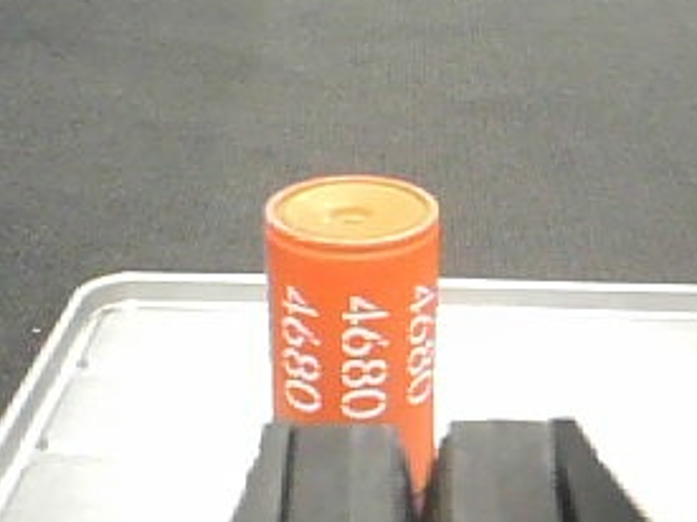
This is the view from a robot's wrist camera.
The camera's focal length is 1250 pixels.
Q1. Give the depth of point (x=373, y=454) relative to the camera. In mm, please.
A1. Depth: 105 mm.

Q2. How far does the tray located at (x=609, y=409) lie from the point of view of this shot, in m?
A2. Estimated at 0.382 m.

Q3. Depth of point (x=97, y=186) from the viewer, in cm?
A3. The depth is 53.6 cm.

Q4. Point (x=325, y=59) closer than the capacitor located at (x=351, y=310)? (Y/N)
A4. N

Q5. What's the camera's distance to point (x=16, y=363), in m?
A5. The camera is 0.412 m from point (x=16, y=363).

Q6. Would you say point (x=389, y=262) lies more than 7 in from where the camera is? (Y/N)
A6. Y

